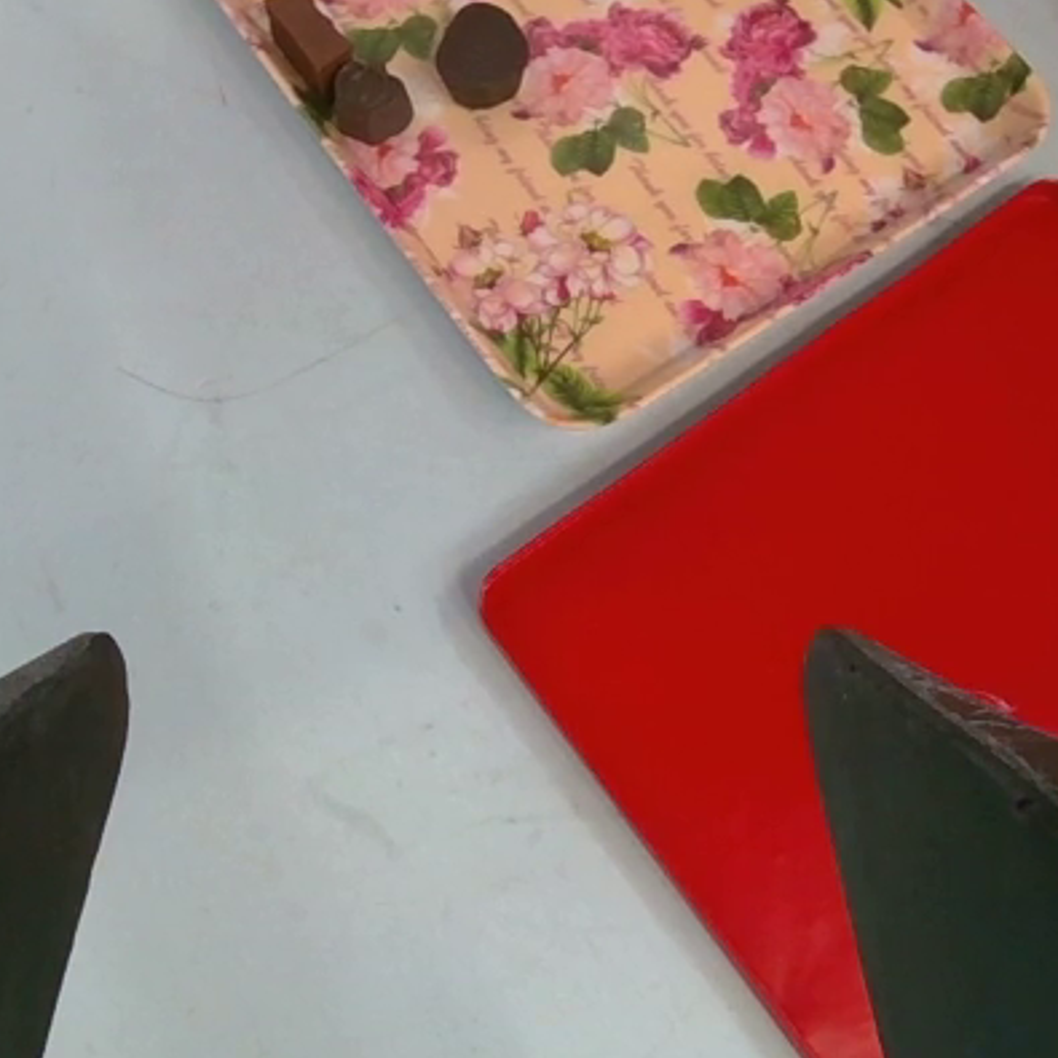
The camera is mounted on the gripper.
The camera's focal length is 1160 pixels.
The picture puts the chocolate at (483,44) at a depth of 38.4 cm.
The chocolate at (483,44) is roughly 3.0 cm across.
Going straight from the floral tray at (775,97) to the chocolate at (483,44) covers 10.4 cm.
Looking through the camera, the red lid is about 36.2 cm away.
